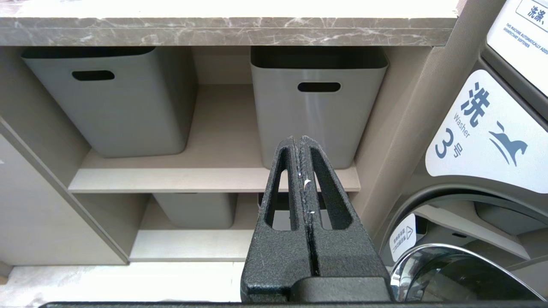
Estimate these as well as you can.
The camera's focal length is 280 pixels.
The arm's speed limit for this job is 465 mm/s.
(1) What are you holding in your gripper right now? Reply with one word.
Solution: Nothing
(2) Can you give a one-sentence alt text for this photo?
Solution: A black gripper points toward shelves of grey bins under a stone-look counter, beside a washing machine.
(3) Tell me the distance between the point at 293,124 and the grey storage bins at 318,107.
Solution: That's roughly 6.7 cm.
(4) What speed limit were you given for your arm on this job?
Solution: 465 mm/s
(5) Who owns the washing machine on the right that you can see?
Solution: I can't tell from the photo.
